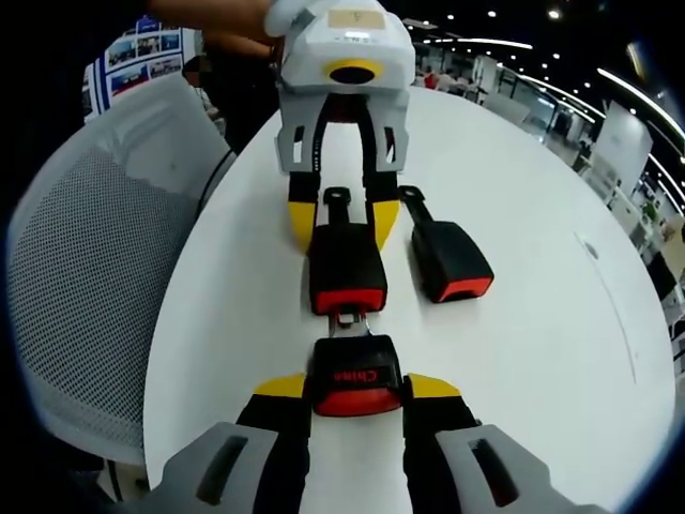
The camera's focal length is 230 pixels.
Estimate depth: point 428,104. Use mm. 693 millimeters
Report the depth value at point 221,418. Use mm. 109 millimeters
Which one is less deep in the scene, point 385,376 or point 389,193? Point 385,376
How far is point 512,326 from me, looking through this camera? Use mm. 158 millimeters
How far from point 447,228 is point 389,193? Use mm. 62 millimeters
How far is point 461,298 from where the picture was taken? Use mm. 166 millimeters
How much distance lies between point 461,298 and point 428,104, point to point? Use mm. 876 millimeters
